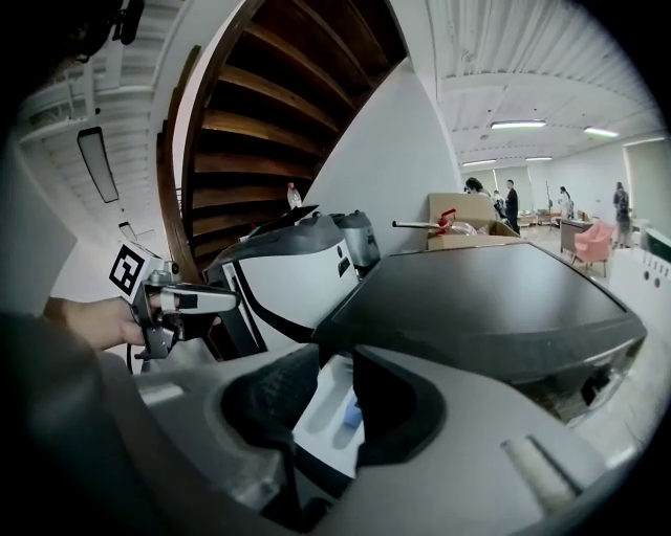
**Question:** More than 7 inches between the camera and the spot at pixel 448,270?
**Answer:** yep

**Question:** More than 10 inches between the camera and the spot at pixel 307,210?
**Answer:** yep

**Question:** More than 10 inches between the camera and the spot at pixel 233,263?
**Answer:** yep

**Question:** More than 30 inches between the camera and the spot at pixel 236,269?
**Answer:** nope

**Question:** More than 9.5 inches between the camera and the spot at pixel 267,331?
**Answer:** yep

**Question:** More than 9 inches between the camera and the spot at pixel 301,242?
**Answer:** yep

